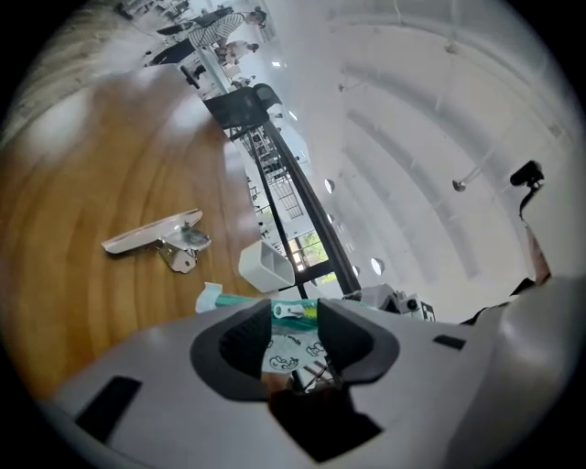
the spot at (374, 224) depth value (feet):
14.8
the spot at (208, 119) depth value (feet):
1.4
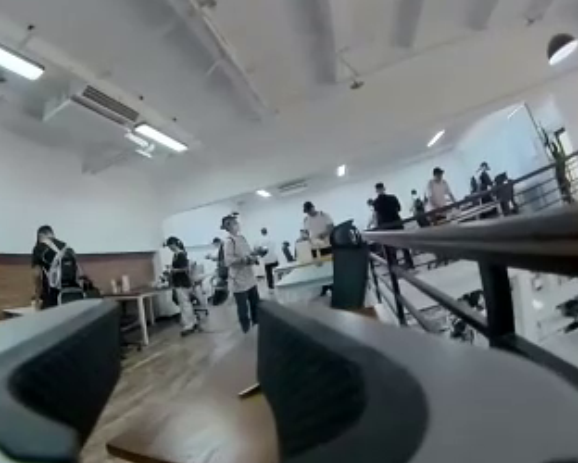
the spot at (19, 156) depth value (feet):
7.6
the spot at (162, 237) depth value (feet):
17.3
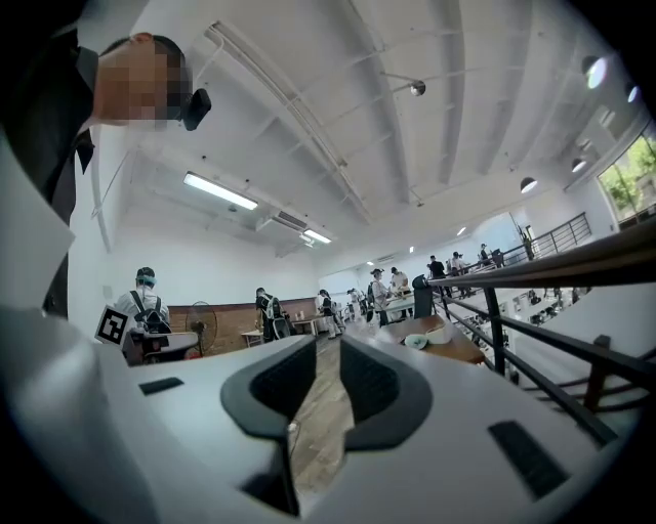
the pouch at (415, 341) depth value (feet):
2.2
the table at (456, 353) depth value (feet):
1.5
